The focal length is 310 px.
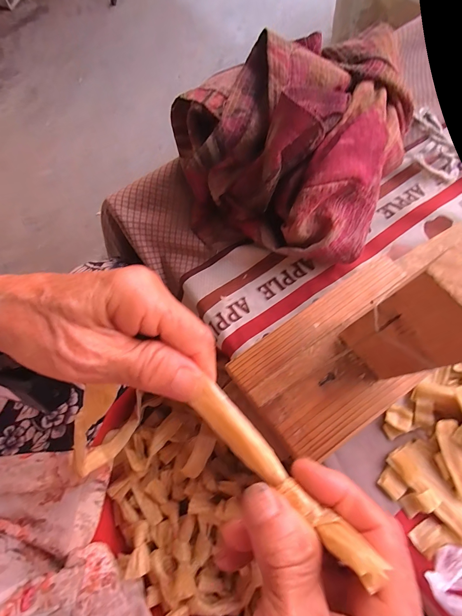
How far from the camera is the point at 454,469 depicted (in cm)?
22.0

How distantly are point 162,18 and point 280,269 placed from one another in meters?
1.253

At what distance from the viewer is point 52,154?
2.634 feet

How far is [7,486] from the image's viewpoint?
25.5 centimetres

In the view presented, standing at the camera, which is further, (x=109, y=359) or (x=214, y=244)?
(x=214, y=244)

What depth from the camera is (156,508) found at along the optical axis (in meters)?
0.344

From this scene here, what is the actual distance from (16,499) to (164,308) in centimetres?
25.4

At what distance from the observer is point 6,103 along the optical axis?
900mm

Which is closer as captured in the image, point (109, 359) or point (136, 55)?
point (109, 359)

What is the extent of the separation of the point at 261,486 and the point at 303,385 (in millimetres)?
92

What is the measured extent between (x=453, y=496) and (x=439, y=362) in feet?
0.464

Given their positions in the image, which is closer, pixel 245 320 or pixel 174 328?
pixel 174 328

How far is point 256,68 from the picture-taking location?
0.233m

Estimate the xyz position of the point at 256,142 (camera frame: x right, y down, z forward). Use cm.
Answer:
(2.0, -13.0, 24.1)

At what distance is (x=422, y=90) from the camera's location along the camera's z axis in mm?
359

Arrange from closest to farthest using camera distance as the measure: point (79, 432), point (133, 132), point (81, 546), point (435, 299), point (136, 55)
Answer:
1. point (435, 299)
2. point (79, 432)
3. point (81, 546)
4. point (133, 132)
5. point (136, 55)

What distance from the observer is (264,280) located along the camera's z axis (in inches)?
11.20

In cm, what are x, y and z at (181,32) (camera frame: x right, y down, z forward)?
(-17.2, -95.5, 106.2)

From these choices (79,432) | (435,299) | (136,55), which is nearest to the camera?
(435,299)

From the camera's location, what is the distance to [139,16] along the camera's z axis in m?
1.034

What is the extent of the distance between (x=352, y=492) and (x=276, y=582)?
0.045m

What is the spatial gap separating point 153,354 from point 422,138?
375mm

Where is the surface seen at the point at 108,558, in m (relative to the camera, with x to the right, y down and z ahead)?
(-0.119, 0.243, 0.298)
